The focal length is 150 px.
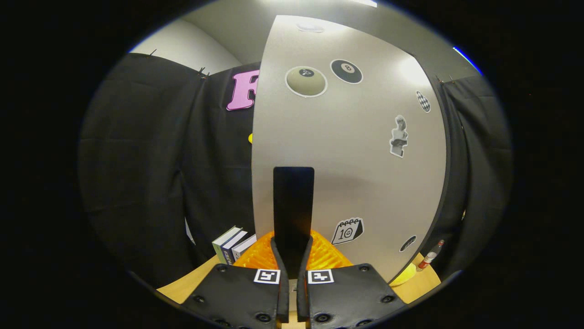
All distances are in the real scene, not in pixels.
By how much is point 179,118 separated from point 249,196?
604 millimetres

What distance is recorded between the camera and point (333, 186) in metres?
0.150

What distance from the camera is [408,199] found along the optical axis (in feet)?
0.606

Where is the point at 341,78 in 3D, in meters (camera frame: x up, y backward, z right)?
(0.126, -0.140, 0.054)

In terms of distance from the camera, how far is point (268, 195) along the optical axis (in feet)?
0.456

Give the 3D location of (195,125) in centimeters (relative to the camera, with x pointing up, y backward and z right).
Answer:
(26.4, -61.4, -51.9)

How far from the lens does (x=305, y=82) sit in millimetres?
142

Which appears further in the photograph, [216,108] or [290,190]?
[216,108]

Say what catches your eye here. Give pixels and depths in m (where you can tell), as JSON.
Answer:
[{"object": "cabinet door", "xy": [361, 150], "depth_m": 0.152}, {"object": "bench", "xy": [187, 285]}]

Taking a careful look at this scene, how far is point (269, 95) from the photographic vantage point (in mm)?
137

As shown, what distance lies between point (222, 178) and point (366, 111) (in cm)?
65.5

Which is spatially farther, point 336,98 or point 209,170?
point 209,170

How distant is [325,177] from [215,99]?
0.806 meters

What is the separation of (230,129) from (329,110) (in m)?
0.616

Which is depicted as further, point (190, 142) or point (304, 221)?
point (190, 142)

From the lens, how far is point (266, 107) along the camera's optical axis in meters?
0.137

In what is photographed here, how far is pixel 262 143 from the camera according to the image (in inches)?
5.42

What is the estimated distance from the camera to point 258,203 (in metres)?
0.140
